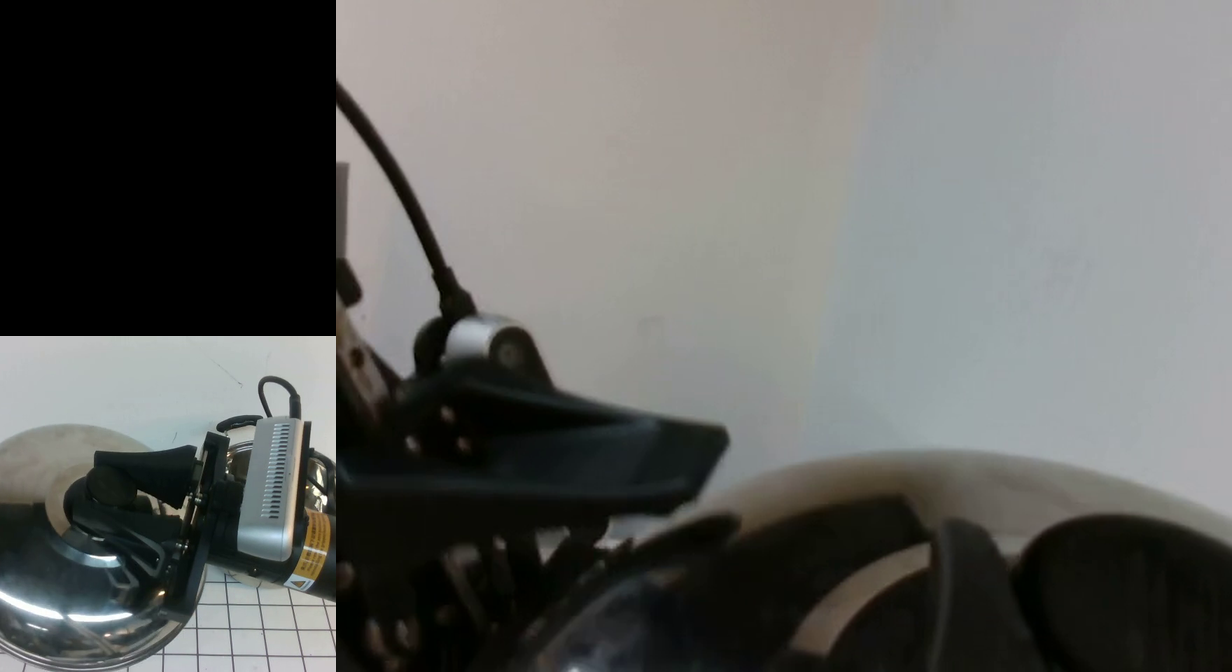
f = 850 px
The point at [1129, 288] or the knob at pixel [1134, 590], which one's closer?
the knob at pixel [1134, 590]
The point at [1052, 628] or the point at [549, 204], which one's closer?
the point at [1052, 628]
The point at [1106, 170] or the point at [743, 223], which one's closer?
the point at [1106, 170]
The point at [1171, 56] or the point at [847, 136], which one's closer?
the point at [1171, 56]
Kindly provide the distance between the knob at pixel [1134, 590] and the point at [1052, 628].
1.4 cm
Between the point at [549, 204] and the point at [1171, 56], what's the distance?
56.3 cm
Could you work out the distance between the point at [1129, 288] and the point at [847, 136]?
39.9 cm
